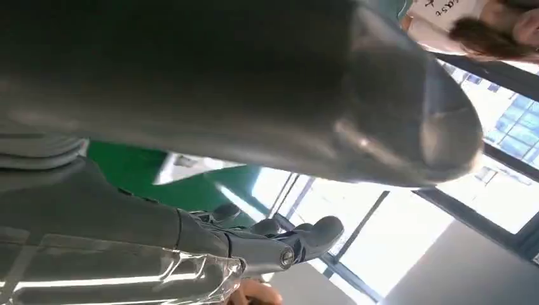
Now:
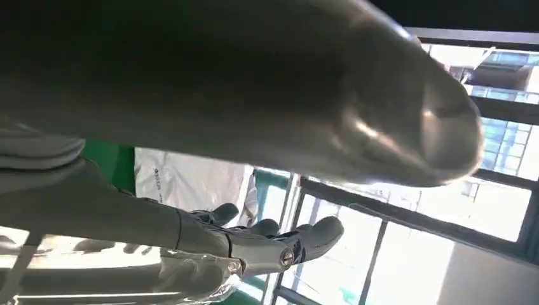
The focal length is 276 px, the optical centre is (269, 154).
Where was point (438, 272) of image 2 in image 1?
[426, 238]
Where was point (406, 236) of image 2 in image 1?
[409, 199]
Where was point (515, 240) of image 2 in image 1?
[515, 232]
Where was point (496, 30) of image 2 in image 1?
out of view
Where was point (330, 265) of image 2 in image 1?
[327, 205]
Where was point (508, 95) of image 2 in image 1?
out of view
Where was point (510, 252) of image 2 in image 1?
[503, 241]
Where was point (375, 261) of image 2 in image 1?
[371, 212]
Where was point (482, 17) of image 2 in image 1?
out of view
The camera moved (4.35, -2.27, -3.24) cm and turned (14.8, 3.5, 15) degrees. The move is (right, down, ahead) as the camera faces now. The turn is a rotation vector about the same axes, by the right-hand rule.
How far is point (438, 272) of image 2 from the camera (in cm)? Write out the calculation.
Same point in image 1: (426, 238)
Lens distortion: small
Corrected for the turn = (426, 238) rotated by (-14.8, -3.5, -15) degrees = (445, 272)
Disparity in x = 445 − 438 = 7 px, too small to triangulate
Depth by eye ≈ 257.4 cm
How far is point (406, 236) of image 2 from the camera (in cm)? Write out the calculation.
Same point in image 1: (409, 199)
Lens distortion: small
Corrected for the turn = (409, 199) rotated by (-14.8, -3.5, -15) degrees = (413, 235)
Disparity in x = 413 − 406 = 7 px, too small to triangulate
Depth by eye ≈ 273.2 cm
